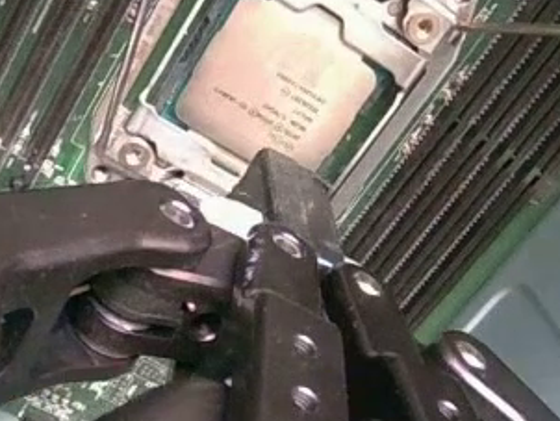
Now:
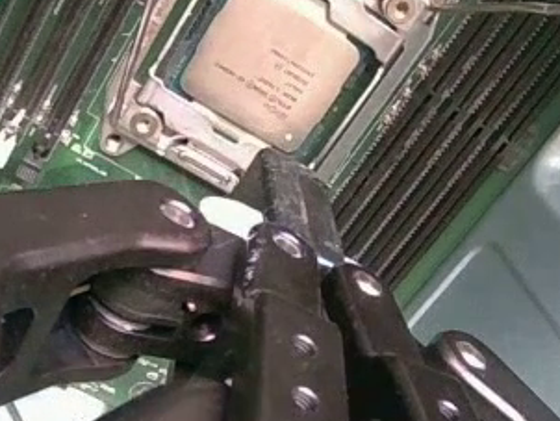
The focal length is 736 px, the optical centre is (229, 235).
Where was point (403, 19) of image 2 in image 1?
[426, 39]
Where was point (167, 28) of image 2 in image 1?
[160, 49]
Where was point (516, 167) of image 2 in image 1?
[549, 201]
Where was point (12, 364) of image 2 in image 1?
on the gripper
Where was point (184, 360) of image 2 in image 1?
on the gripper
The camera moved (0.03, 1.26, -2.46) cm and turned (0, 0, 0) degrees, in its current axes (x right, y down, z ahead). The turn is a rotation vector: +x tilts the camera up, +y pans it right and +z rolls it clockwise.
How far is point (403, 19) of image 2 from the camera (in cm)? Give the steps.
Match in image 1: (426, 39)
Lens distortion: small
With the camera's turn undone = (426, 39) rotated by (0, 0, 0) degrees = (426, 39)
Shift in x = 426 - 403 = 23 px
Pixels from centre = 426 - 229 = 197 px
Depth = (focal length · move right - pixels from centre · move ahead) / shift = (736 · 0.03 - 197 · (-2.46)) / 23 = (22.08 - (-484.62)) / 23 = 506.7 / 23 = 22.0 cm
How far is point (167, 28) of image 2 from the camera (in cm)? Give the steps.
Match in image 1: (160, 49)
Lens distortion: small
With the camera's turn undone = (160, 49) rotated by (0, 0, 0) degrees = (160, 49)
Shift in y = 49 - 28 = 21 px
Pixels from centre = 49 - 235 = -186 px
Depth = (focal length · move down - pixels from centre · move ahead) / shift = (736 · 1.26 - (-186) · (-2.46)) / 21 = (927.36 - 457.56) / 21 = 469.8 / 21 = 22.4 cm
